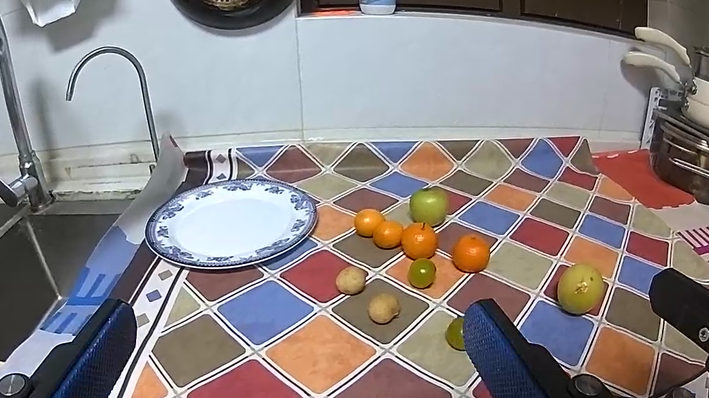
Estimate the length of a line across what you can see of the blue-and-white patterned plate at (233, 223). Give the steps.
Physical size ~ 21.9 cm
Edges: (145, 241), (314, 207)
Size in pixels = sqrt((314 - 145)**2 + (241 - 207)**2) = 172 px
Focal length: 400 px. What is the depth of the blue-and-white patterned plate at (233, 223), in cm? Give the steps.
Distance from the camera = focal length * physical size / size in pixels = 400 * 21.9 / 172 = 50.9 cm
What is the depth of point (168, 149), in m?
0.599
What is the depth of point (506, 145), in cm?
60.6
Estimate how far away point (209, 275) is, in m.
0.413
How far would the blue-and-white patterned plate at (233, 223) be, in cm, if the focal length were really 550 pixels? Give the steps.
Distance from the camera = focal length * physical size / size in pixels = 550 * 21.9 / 172 = 70.0 cm
